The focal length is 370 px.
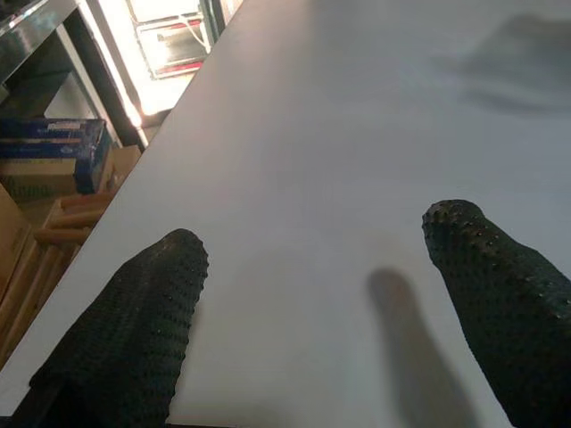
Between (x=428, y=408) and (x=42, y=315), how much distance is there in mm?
138

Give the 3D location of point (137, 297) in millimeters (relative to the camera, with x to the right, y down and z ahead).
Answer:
(-27, 15, 65)

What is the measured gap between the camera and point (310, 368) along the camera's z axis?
4.33 inches

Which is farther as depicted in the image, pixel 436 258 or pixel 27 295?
pixel 27 295

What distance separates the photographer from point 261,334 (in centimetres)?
11.8

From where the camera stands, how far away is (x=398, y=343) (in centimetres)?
11.3

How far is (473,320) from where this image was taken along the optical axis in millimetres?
77

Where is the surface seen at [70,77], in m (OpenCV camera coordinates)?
(-0.594, -0.377, 0.988)

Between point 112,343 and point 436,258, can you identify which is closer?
point 112,343

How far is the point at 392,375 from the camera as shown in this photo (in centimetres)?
10.6

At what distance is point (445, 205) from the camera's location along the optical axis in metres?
0.089

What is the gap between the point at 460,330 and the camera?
11.2 cm

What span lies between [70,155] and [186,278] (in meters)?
0.792

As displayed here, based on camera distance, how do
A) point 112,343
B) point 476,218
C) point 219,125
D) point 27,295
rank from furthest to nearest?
1. point 27,295
2. point 219,125
3. point 476,218
4. point 112,343

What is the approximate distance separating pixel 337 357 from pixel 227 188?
0.318ft

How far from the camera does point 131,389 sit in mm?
61

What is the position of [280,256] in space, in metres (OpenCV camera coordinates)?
(-0.003, 0.016, 0.140)

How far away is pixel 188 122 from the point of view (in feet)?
0.766

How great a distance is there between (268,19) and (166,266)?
15.11 inches

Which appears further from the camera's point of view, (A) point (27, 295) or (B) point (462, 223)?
(A) point (27, 295)

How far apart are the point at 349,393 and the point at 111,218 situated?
0.132 metres

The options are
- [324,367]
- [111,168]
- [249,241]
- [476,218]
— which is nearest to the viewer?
[476,218]
